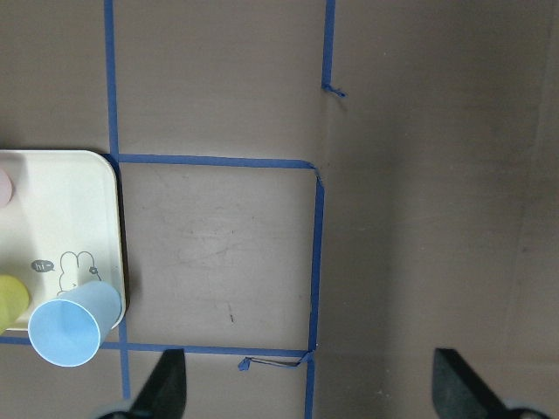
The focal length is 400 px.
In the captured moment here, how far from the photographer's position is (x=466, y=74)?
0.443m

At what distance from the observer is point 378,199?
0.472m

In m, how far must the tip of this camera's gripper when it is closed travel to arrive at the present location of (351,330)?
0.365

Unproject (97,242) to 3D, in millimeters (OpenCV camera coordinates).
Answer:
(-223, 38, 490)

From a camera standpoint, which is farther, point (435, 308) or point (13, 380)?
point (13, 380)

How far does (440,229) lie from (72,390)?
51.4cm

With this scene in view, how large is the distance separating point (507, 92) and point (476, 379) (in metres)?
0.418

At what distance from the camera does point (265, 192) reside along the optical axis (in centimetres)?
47.4

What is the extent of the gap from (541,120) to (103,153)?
499 mm

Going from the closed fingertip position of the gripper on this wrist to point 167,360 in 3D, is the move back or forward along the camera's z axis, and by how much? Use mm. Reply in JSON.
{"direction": "back", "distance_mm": 26}

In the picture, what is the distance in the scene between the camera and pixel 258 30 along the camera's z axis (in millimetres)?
440

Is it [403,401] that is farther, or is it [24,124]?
[403,401]

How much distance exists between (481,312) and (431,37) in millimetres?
327

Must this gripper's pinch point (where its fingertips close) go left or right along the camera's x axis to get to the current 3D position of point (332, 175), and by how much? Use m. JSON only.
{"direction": "right", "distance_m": 0.046}

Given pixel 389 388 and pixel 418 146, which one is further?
pixel 389 388

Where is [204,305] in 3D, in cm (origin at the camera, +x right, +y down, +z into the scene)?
(-9.6, 11.7, 50.4)

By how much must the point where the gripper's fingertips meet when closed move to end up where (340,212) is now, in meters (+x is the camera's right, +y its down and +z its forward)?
(0.056, -0.056, 0.316)

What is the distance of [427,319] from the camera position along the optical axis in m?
0.500

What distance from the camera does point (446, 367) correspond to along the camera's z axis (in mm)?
133

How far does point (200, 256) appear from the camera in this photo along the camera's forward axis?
49.2 cm

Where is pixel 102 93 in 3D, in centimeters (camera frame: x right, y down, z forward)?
(-20.2, -13.3, 45.7)

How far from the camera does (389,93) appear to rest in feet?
1.472

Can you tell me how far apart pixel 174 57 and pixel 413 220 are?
329 mm

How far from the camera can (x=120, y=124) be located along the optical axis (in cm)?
46.3

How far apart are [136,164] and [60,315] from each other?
0.196 m
